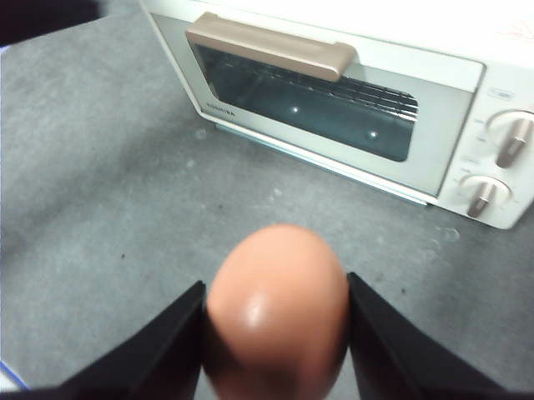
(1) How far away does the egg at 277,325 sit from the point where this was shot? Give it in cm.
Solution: I'd say 8.8 cm.
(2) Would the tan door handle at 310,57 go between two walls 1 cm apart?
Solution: no
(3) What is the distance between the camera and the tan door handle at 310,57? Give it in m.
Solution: Somewhere near 0.256 m.
